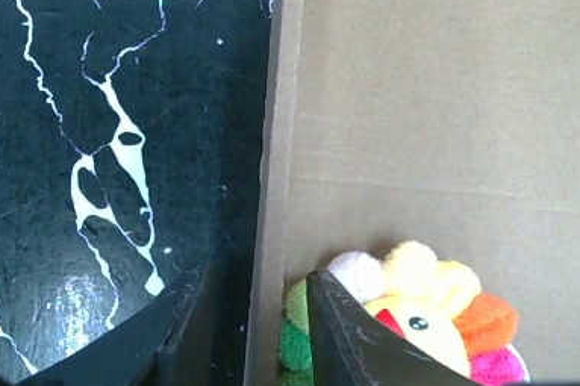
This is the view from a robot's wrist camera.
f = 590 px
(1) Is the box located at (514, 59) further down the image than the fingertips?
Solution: no
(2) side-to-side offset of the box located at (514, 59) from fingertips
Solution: 0.084 metres to the right
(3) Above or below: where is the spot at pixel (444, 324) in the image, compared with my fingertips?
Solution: below
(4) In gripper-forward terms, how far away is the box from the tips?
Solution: 0.085 metres
